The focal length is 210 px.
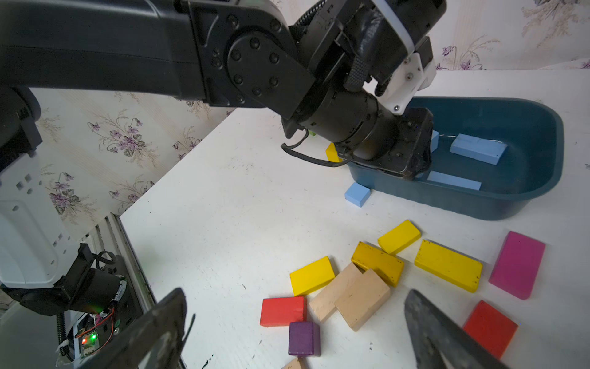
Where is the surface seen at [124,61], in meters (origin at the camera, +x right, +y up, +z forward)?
(-0.114, 0.074, 0.136)

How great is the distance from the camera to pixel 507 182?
282 mm

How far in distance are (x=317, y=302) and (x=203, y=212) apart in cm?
32.3

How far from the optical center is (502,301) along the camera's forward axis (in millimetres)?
216

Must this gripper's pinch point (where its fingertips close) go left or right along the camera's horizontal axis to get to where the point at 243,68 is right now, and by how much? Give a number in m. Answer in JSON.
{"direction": "left", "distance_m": 0.038}

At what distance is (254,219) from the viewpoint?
15.90 inches

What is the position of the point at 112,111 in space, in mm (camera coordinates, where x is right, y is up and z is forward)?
(-505, 182, 565)

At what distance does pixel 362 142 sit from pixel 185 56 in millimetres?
166

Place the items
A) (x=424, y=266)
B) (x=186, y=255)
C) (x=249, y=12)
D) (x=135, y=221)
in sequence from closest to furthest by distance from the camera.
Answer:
(x=249, y=12)
(x=424, y=266)
(x=186, y=255)
(x=135, y=221)

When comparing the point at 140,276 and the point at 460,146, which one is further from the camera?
the point at 140,276

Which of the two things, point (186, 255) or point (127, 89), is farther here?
point (186, 255)

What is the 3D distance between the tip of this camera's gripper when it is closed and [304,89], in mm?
133

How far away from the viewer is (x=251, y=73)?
0.480 feet

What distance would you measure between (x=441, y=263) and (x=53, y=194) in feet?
2.768

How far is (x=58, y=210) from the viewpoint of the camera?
542 millimetres

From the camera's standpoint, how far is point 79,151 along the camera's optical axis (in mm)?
540

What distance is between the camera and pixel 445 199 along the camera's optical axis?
10.70 inches

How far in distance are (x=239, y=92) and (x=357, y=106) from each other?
0.103m

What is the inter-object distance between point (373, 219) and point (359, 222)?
0.88 inches

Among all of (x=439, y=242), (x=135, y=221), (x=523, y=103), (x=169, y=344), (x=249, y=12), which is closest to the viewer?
(x=169, y=344)

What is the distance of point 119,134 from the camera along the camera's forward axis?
1.934 ft

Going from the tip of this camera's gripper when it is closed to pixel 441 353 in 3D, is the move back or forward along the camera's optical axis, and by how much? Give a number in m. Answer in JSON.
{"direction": "back", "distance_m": 0.026}

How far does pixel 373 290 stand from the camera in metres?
0.237

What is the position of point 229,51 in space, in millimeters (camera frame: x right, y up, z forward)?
(-44, 81, 136)

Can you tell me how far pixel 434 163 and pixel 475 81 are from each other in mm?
231

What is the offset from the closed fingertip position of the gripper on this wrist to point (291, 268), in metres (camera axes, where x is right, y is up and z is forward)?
(-0.009, -0.071, 0.223)

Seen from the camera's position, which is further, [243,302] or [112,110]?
[112,110]
